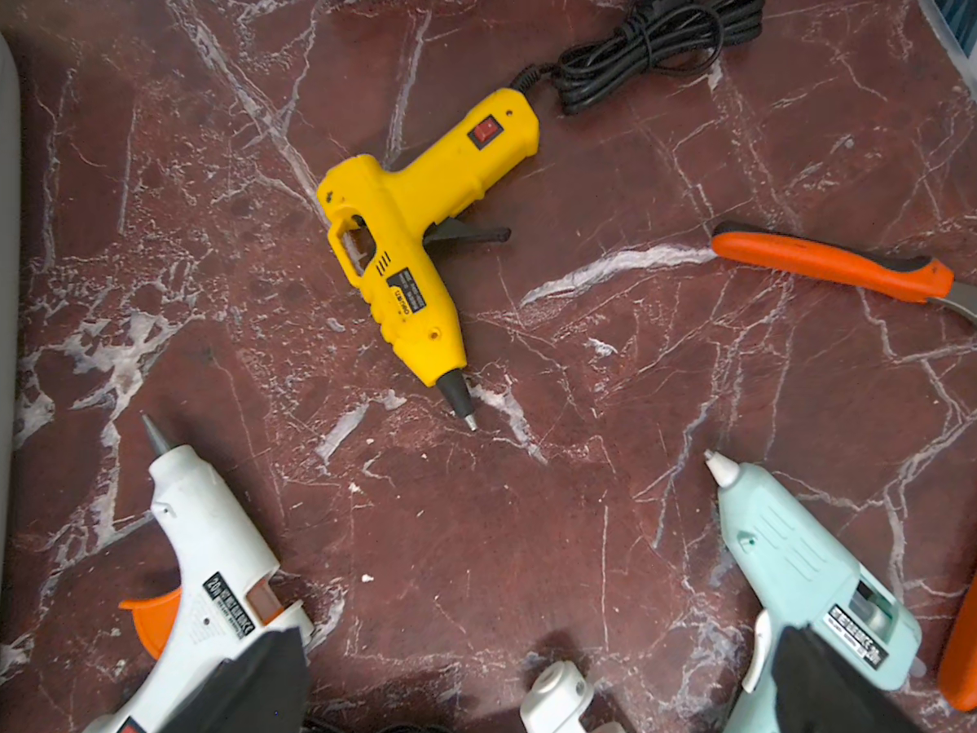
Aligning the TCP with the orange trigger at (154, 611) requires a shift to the left.
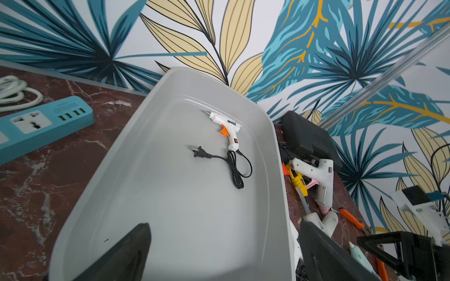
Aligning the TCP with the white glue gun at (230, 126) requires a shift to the right.
